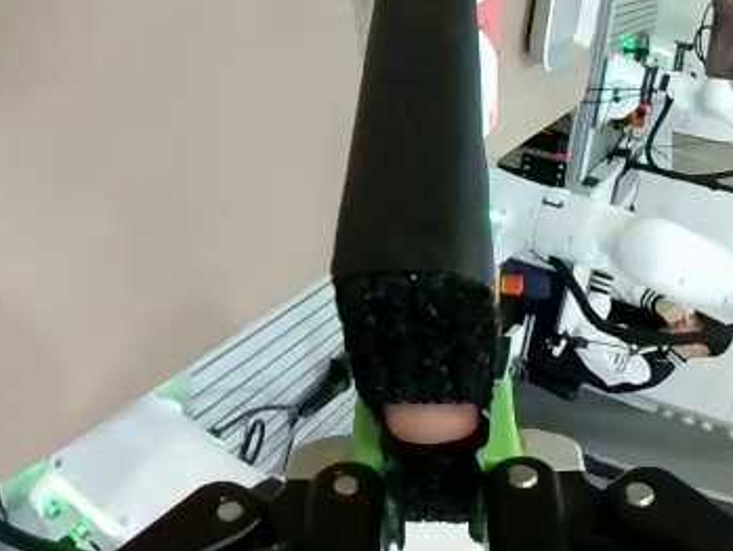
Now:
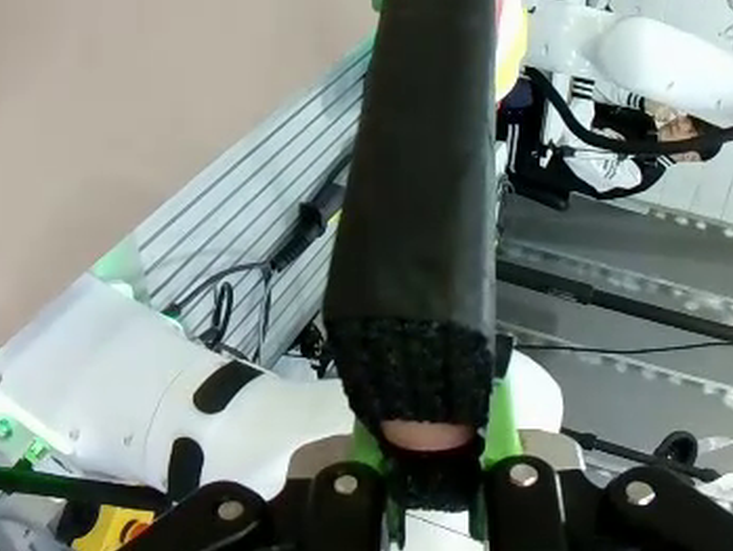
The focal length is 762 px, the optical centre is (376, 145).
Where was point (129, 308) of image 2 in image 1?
[178, 421]
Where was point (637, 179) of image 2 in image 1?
[646, 375]
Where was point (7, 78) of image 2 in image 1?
[146, 209]
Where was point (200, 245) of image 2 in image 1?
[241, 381]
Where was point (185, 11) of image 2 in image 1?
[281, 177]
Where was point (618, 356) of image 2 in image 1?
hidden
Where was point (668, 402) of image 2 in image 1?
out of view
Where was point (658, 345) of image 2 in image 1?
hidden
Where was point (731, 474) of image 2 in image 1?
out of view
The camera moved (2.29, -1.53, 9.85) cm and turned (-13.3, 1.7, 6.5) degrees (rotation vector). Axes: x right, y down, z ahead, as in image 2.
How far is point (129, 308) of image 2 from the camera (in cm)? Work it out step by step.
In image 1: (178, 421)
Lens distortion: too large to triangulate
Depth ≈ 56.9 cm
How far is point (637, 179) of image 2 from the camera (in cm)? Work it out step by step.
In image 1: (646, 375)
Lens distortion: too large to triangulate
Depth ≈ 274.8 cm
